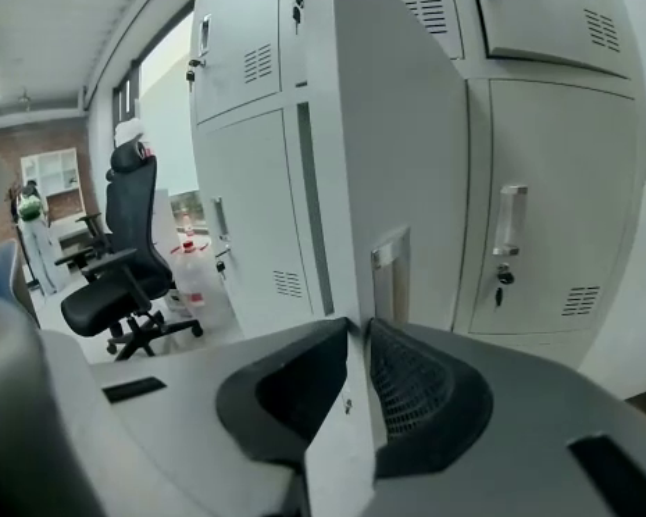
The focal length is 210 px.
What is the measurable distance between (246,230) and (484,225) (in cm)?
46.2

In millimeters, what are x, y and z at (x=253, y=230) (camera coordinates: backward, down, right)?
(-458, -59, -153)

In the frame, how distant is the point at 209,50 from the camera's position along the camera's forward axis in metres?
0.32

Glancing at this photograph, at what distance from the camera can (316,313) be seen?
1.571 feet

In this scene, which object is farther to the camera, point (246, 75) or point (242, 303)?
point (242, 303)

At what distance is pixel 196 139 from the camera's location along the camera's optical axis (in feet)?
1.43

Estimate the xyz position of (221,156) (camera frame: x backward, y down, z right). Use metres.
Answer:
(-0.416, -0.214, -0.231)

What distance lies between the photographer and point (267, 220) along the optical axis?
0.43 metres

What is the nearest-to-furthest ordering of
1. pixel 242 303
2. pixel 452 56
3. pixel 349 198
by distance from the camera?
pixel 349 198
pixel 452 56
pixel 242 303

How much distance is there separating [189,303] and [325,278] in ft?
3.88

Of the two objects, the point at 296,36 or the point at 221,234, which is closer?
the point at 296,36

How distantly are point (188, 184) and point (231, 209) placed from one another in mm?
1805

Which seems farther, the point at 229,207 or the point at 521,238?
the point at 229,207

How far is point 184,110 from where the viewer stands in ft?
4.81

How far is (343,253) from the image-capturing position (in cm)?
10.5

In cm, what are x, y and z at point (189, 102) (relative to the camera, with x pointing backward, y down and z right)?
(-40.1, -36.4, -35.1)

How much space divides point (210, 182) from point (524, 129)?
2.019 ft

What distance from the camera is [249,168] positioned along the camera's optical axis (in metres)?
0.39

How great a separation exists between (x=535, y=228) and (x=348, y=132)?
320 mm

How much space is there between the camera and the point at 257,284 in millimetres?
533

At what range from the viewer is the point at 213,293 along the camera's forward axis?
1.27 metres

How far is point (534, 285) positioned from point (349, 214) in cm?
36.3

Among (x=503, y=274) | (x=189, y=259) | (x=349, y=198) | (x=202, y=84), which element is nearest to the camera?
(x=349, y=198)
